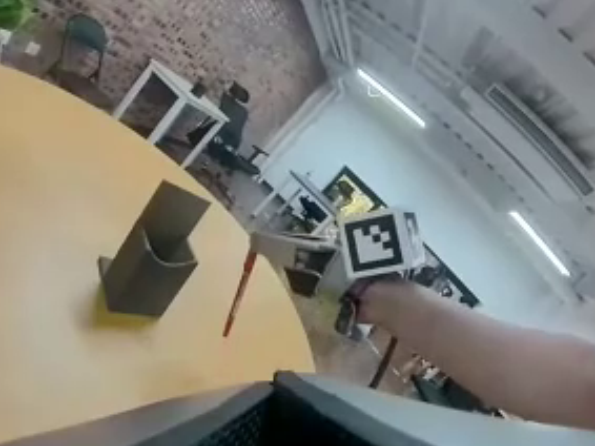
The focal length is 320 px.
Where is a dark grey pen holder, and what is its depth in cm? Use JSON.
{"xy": [152, 257], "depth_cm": 34.7}
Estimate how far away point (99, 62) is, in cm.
181.2
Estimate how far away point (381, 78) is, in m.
3.868
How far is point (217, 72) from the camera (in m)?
3.074
